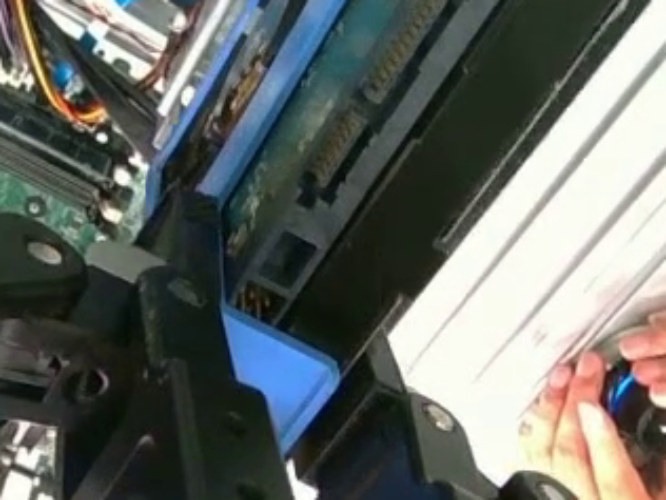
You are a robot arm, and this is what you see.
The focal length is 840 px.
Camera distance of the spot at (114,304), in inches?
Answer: Maybe 4.5 inches.
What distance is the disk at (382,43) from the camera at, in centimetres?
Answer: Roughly 11.7 centimetres from the viewpoint.
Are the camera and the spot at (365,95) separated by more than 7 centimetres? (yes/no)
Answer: Yes.
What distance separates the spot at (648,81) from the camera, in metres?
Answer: It's roughly 0.456 metres from the lens.
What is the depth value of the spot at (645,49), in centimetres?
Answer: Maybe 45.0 centimetres.
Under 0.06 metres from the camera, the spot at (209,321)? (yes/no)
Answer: No.
